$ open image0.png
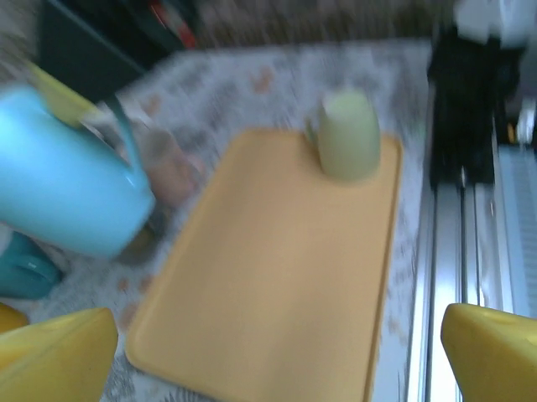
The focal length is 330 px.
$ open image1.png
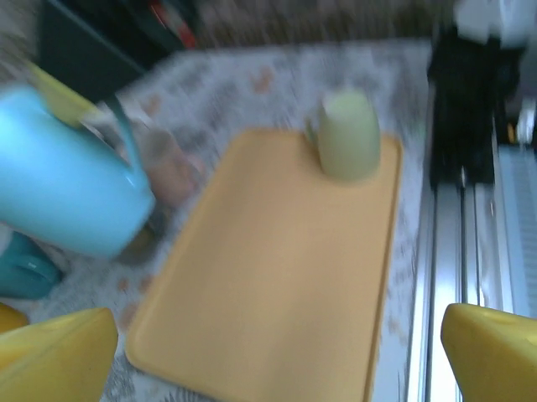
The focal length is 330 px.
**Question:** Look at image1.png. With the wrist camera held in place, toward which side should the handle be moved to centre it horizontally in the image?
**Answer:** Right

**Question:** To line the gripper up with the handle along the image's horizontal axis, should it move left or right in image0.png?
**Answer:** Left

